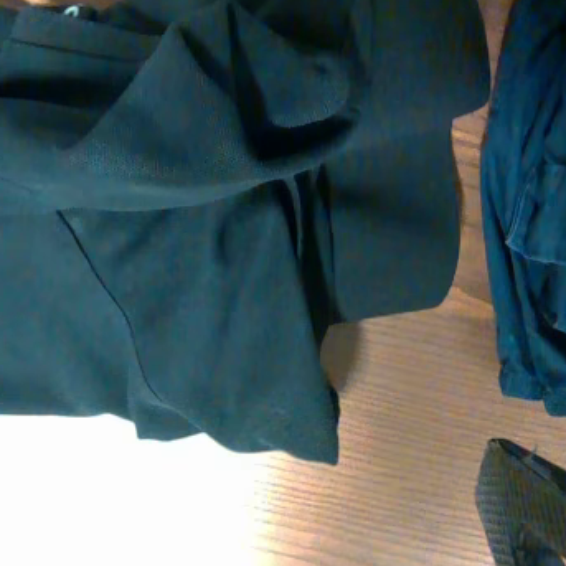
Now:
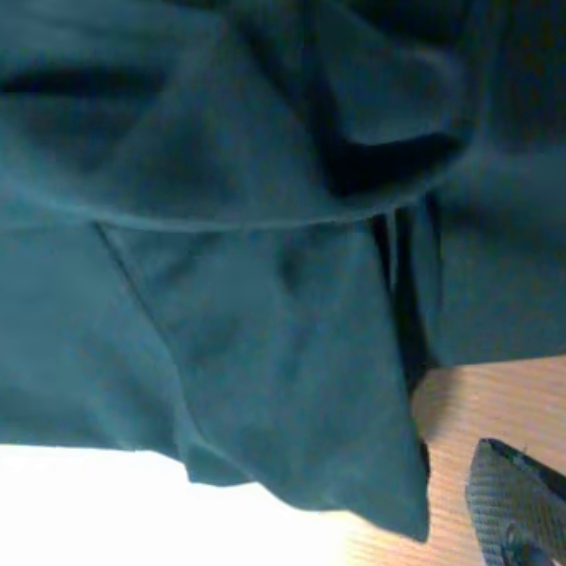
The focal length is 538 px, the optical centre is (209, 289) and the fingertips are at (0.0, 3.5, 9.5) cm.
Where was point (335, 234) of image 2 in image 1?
[254, 212]
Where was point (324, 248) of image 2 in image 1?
[246, 223]
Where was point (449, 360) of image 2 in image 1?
[348, 316]
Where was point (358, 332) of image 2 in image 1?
[275, 292]
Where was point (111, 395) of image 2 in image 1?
[72, 364]
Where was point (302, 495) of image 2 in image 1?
[237, 438]
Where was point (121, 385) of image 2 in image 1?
[80, 354]
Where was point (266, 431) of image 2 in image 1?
[204, 383]
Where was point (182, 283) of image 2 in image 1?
[134, 257]
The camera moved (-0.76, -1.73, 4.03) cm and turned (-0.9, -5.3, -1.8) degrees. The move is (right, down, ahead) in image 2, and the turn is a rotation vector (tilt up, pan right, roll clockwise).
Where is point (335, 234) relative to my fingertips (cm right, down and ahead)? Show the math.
Match in image 1: (254, 212)
Lens distortion: small
Without the rotation = (254, 212) rotated by (0.9, 5.3, 1.8) degrees = (307, 205)
Shift in y = 205 - 234 = -29 px
Pixels from centre = 205 - 289 = -84 px
Depth = (focal length * move down - pixels from centre * move ahead) / shift = (538 * (-1.73) - (-84) * 4.03) / (-29) = (-930.74 - (-338.52)) / (-29) = -592.22 / (-29) = 20.4 cm
Right of the camera = (x - centre x) * depth / focal length = (335 - 209) * 20.4 / 538 = 4.8 cm
Down from the camera = (y - centre y) * depth / focal length = (234 - 289) * 20.4 / 538 = -2.1 cm
Offset = (right, down, depth) - fingertips = (4.8, -2.1, 20.4) - (0.0, 3.5, 9.5) = (4.8, -5.6, 10.9) cm
Would closing now pinch that exact spot? no
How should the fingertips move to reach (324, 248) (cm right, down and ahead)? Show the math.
Match in image 1: (246, 223)
Lens distortion: small
Without the rotation = (246, 223) rotated by (0.9, 5.3, 1.8) degrees = (299, 216)
Shift in y = 216 - 248 = -32 px
Pixels from centre = 216 - 289 = -73 px
Depth = (focal length * move down - pixels from centre * move ahead) / shift = (538 * (-1.73) - (-73) * 4.03) / (-32) = (-930.74 - (-294.19)) / (-32) = -636.55 / (-32) = 19.9 cm
Right of the camera = (x - centre x) * depth / focal length = (324 - 209) * 19.9 / 538 = 4.3 cm
Down from the camera = (y - centre y) * depth / focal length = (248 - 289) * 19.9 / 538 = -1.5 cm
Offset = (right, down, depth) - fingertips = (4.3, -1.5, 19.9) - (0.0, 3.5, 9.5) = (4.3, -5.0, 10.4) cm
Would closing now pinch that exact spot? no
